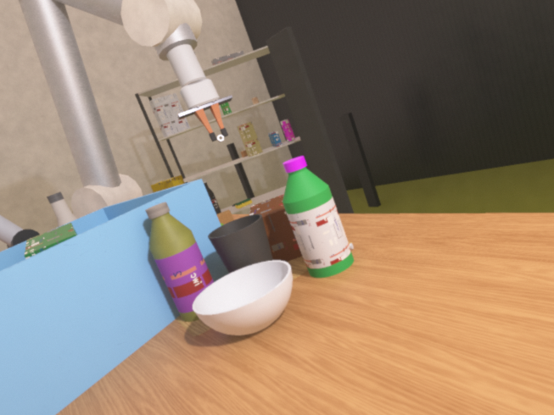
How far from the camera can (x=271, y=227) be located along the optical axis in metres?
0.672

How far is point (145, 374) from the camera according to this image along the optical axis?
0.497 metres

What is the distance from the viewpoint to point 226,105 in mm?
2467

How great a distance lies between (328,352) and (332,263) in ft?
0.577

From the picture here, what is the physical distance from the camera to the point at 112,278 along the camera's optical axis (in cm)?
56.3

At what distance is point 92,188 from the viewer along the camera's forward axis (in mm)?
972

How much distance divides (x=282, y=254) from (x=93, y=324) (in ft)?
0.939

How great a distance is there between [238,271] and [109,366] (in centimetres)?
19.8

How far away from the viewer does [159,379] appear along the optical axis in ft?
1.551

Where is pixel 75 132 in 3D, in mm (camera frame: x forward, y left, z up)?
(956, 444, 166)

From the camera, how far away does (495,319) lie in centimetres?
35.2

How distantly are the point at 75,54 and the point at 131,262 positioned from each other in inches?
23.20

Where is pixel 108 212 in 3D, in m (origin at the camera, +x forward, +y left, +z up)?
(0.873, 0.342, -0.010)

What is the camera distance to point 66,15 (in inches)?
36.60

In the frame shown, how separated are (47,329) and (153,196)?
327 mm

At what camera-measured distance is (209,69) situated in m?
2.409

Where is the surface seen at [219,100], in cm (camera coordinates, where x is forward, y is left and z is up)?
(87.3, 11.8, 22.1)
